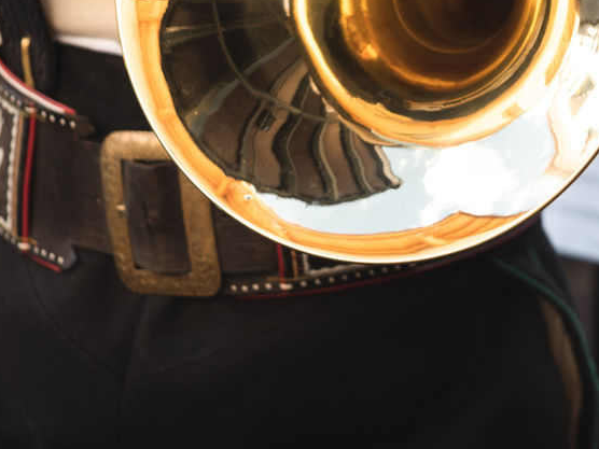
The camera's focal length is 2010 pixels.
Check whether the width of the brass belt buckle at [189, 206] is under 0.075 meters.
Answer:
Yes.
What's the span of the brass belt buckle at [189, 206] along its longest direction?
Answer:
About 10.1 centimeters.
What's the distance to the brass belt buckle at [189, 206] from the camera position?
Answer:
About 111.0 centimeters.
